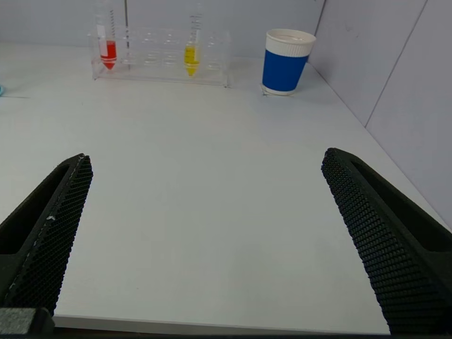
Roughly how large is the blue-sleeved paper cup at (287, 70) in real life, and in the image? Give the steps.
True size ≈ 11.0 cm
Opposite edges: (285, 94), (291, 29)
Size in pixels = √((291 - 285)² + (94 - 29)²) = 65 px
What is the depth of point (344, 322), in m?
0.213
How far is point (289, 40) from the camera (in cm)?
50.4
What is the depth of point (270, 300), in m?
0.224
